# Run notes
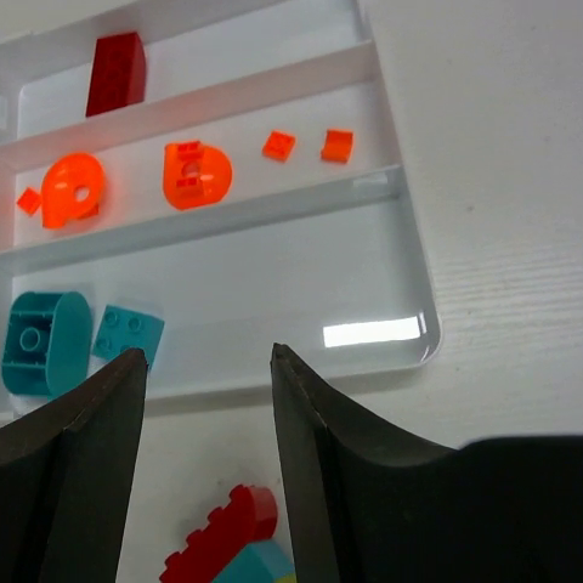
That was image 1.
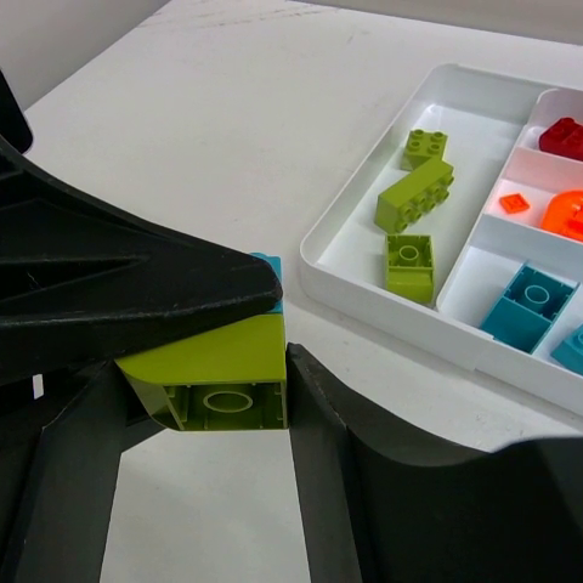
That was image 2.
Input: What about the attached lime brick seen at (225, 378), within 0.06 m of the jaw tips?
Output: yep
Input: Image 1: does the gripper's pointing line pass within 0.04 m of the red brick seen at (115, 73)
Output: nope
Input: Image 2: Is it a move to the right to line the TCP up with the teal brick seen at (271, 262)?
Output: yep
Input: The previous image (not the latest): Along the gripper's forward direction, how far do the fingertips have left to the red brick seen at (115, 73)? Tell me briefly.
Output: About 0.242 m, forward only.
